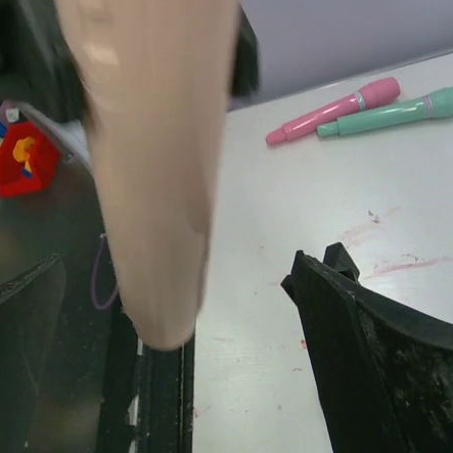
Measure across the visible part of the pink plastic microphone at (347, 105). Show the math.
Physical span ≈ 23.2 cm
Edge pixels: (267, 135), (399, 86)
Span in the image = √((399 - 267)² + (135 - 86)²) = 141 px
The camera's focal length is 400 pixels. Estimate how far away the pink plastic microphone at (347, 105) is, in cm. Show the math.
Distance = focal length · physical span / span in the image = 400 · 23.2 / 141 = 65.8 cm
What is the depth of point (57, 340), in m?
0.684
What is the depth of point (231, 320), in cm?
59.0
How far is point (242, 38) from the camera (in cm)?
8.2
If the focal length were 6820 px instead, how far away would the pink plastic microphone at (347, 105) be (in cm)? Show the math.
Distance = focal length · physical span / span in the image = 6820 · 23.2 / 141 = 1122.2 cm
